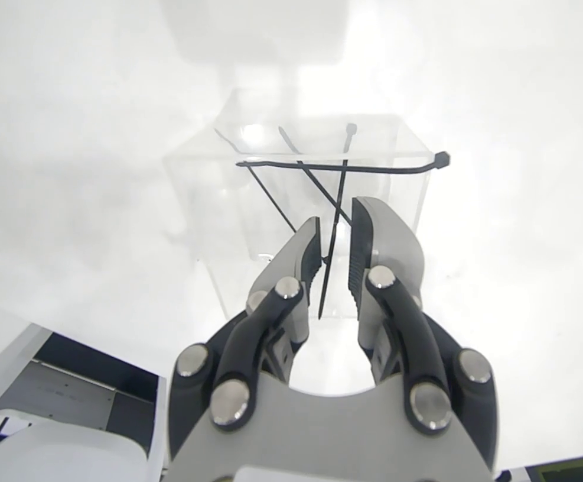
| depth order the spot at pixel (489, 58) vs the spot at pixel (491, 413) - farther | the spot at pixel (489, 58) |
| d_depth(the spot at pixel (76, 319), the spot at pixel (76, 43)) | 129 mm |
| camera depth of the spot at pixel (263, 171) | 138 mm |
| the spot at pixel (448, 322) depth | 204 mm |
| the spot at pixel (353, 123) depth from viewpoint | 117 mm |
